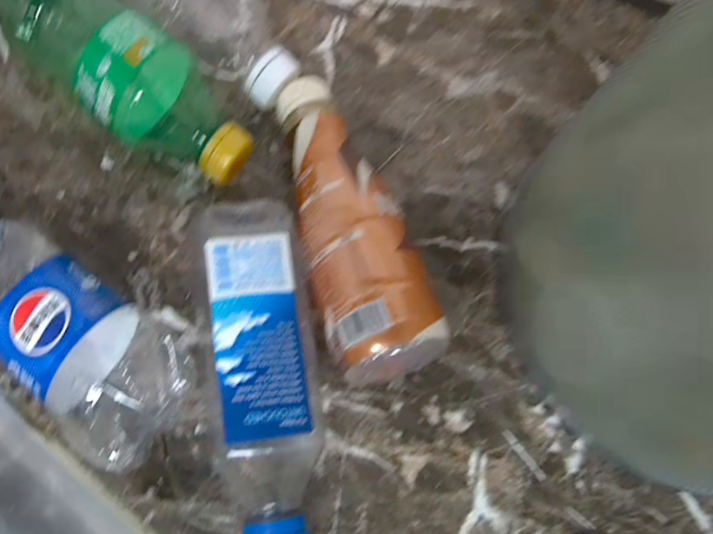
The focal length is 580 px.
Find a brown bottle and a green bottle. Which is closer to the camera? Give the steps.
Brown bottle: at (381, 312), depth ≈ 26.9 cm
Green bottle: at (81, 36), depth ≈ 30.9 cm
Compare the depths: 26.9 < 30.9
Closer: brown bottle
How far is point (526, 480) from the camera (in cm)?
31.6
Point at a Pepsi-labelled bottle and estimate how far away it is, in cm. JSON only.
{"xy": [86, 352], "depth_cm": 25.5}
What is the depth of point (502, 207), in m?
0.368
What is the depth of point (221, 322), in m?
0.271
